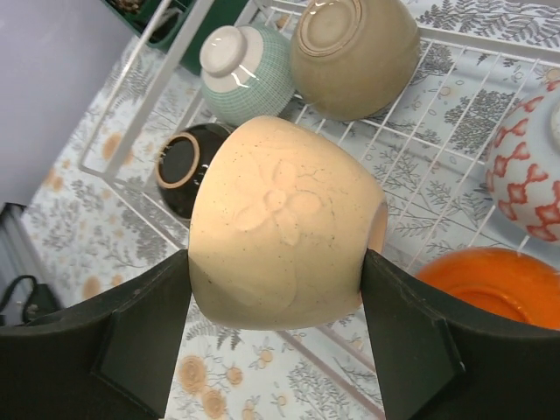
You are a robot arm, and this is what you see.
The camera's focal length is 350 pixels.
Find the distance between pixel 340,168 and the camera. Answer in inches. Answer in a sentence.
Pixel 340,168 has a depth from the camera of 5.8 inches.
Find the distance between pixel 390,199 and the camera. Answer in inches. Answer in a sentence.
Pixel 390,199 has a depth from the camera of 12.6 inches.
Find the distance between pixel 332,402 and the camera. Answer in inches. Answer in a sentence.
Pixel 332,402 has a depth from the camera of 12.0 inches.
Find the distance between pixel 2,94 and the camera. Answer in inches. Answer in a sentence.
Pixel 2,94 has a depth from the camera of 21.3 inches.
